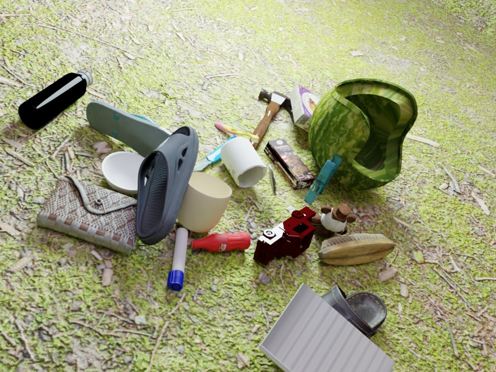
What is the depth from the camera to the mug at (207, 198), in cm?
102.0
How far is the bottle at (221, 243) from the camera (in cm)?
100.4
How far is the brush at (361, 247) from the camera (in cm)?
109.0
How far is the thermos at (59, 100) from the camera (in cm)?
115.8
